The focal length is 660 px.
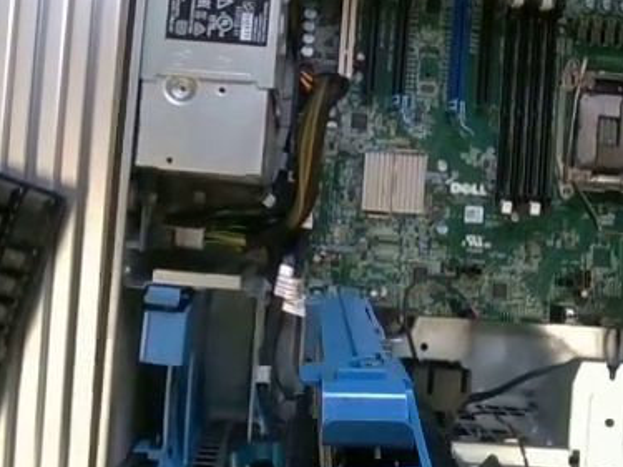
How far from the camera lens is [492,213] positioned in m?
0.477

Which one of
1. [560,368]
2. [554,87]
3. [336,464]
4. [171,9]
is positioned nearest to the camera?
[336,464]

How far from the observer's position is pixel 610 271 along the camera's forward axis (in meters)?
0.482

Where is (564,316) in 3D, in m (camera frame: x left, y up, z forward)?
(-0.180, -0.059, 0.471)

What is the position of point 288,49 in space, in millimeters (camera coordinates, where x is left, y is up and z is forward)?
(14, 115, 400)

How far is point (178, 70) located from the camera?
32.0cm

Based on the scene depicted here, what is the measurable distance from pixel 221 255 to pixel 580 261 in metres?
0.266

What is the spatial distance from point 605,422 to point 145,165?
1.010 feet

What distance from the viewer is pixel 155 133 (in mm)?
322

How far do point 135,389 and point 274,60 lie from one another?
18.8 centimetres

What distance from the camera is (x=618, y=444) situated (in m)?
0.400

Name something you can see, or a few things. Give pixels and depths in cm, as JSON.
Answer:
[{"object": "disk", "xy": [363, 422], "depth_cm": 11.4}]

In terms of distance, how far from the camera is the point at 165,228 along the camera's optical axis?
14.18 inches

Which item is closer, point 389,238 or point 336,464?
point 336,464

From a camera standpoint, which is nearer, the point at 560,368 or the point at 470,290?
the point at 560,368

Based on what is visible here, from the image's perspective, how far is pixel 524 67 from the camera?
47.2 centimetres

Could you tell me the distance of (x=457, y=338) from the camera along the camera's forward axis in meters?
0.489
